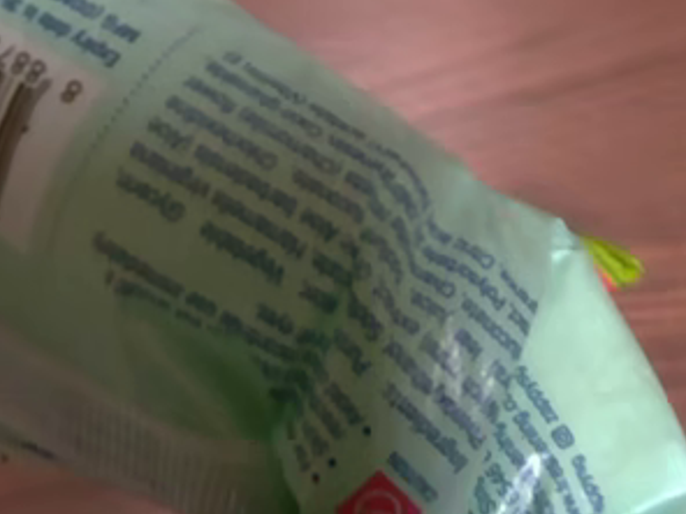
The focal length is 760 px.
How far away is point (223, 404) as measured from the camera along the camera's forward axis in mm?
75

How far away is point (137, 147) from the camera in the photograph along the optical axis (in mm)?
74

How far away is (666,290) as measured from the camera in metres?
0.408

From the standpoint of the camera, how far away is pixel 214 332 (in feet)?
0.242

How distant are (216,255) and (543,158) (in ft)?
1.136

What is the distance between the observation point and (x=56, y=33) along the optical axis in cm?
7.9

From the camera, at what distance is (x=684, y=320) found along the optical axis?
16.18 inches

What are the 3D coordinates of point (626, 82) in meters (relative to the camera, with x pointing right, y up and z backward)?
(0.153, 0.094, -0.396)

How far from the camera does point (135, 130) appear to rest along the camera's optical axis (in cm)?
7.5

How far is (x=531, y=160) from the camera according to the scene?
0.393 m

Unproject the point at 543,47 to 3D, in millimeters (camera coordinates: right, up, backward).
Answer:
(106, 111, -389)

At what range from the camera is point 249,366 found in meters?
0.074

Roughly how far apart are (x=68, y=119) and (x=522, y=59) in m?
0.348

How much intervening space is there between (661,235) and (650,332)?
0.054 meters

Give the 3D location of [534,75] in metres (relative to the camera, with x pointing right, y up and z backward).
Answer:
(0.101, 0.096, -0.390)

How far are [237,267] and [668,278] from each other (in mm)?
385

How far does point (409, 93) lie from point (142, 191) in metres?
0.324

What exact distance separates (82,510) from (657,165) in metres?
0.350
